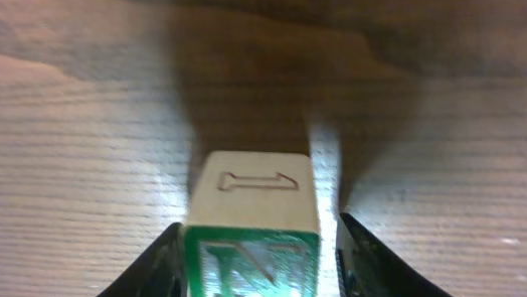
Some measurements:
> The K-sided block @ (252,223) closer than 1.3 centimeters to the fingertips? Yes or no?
No.
